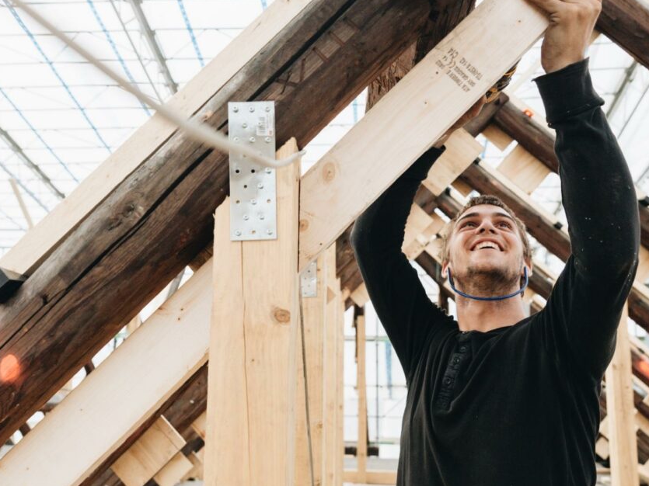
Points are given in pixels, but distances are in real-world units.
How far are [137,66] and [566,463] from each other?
482 inches

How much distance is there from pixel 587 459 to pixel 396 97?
3.20ft

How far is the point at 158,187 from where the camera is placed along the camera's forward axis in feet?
5.35

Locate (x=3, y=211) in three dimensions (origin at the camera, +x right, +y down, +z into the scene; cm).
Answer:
(-939, -92, 2010)

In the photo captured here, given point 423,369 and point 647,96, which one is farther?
point 647,96

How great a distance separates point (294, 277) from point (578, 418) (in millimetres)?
764

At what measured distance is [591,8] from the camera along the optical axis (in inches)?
59.8

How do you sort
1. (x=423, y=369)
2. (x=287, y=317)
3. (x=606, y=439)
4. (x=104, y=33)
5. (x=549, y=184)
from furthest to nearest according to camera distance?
(x=549, y=184) > (x=104, y=33) > (x=606, y=439) > (x=423, y=369) > (x=287, y=317)

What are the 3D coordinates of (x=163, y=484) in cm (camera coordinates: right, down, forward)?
(-97, 146, 414)

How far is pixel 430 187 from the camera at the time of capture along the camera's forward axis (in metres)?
5.05

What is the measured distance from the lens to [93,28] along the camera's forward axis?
38.0 ft

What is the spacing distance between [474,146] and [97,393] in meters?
3.47

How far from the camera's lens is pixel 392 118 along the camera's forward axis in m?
1.58

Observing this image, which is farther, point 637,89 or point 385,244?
point 637,89

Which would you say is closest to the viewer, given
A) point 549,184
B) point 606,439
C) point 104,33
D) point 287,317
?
point 287,317

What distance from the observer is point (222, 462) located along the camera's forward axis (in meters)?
1.37

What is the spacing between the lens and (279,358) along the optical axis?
141 cm

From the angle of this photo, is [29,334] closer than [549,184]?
Yes

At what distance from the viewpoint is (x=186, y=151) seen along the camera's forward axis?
63.6 inches

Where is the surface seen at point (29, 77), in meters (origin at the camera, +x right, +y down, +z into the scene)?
(-5.55, -3.13, 12.92)

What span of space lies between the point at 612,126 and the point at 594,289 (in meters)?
12.7

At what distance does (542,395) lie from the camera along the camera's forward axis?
160cm

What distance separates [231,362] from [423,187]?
523 cm
